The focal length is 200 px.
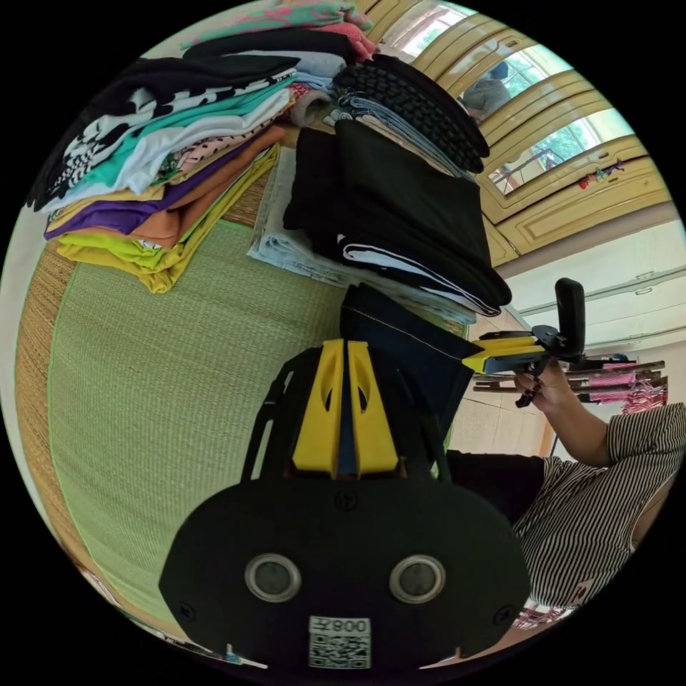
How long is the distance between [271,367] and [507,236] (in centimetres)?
180.3

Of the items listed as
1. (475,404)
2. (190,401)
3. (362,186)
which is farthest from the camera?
(475,404)

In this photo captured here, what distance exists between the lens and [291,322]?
1.090 feet

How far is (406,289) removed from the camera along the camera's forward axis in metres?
0.369

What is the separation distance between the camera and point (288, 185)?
26.6 centimetres

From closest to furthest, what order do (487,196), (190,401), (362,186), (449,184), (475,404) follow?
(362,186)
(190,401)
(449,184)
(487,196)
(475,404)

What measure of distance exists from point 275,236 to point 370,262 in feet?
0.466

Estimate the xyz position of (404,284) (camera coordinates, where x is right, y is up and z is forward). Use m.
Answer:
(0.111, 0.123, 0.358)

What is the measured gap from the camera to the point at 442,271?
0.902ft

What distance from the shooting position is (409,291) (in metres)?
0.373

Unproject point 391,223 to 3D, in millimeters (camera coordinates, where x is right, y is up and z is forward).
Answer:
(53, 147, 204)

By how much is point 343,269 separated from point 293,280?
9.1 cm

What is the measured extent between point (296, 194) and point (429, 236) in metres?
0.176

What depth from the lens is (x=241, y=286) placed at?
305 mm

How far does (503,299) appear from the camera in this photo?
14.05 inches

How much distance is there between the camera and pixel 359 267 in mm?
322

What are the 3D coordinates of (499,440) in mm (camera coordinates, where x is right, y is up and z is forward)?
(1658, -986, 1660)

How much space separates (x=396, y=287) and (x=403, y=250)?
5.22 inches

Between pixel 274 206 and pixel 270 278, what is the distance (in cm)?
12.3

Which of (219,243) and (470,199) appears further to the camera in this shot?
(470,199)

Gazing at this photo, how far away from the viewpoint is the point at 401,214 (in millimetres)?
198

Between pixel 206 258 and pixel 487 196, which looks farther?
pixel 487 196

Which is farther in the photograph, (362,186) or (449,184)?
(449,184)
